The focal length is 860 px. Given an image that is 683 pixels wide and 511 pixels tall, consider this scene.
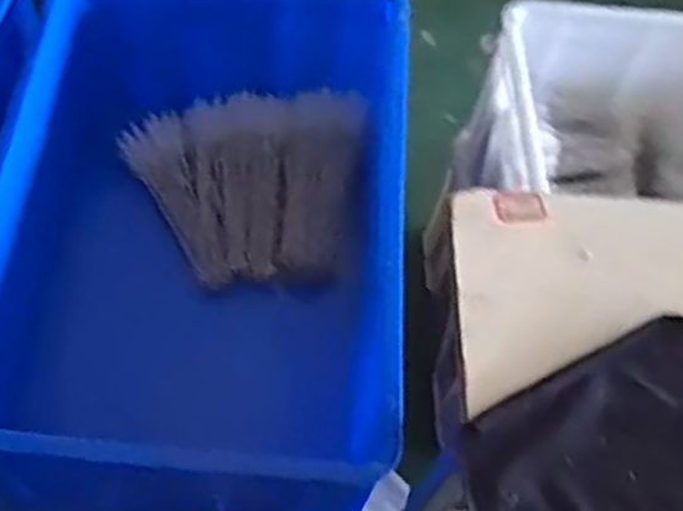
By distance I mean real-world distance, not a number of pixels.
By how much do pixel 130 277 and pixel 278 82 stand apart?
1.042ft

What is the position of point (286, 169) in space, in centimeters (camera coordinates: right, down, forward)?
(-7.0, -10.9, 108.8)

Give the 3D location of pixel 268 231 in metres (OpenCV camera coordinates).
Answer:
(-0.091, -0.030, 1.057)

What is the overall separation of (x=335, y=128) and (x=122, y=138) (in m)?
0.273

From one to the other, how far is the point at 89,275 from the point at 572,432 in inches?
26.52

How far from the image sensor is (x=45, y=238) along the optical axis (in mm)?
1058

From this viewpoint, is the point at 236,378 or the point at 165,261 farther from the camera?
the point at 165,261

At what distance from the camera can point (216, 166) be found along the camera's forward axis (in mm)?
1084

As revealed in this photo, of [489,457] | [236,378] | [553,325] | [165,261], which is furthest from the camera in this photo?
[165,261]

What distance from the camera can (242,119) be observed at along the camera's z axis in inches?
43.58

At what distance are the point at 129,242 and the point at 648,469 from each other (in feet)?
2.304

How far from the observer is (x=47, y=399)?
0.876m

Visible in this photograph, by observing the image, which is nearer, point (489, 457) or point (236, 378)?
point (489, 457)

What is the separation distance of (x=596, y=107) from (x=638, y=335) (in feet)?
1.897

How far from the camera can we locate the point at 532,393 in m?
0.556

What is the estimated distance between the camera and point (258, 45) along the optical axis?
108.3 cm

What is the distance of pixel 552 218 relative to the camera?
0.639 metres

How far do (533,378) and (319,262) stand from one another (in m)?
0.502

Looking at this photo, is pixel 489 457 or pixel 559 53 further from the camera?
pixel 559 53

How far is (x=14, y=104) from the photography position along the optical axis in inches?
34.62

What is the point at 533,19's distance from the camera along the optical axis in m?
1.070

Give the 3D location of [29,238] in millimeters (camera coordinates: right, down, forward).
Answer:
(-393, -21, 1053)

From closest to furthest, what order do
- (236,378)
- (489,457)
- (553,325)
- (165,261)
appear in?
1. (489,457)
2. (553,325)
3. (236,378)
4. (165,261)
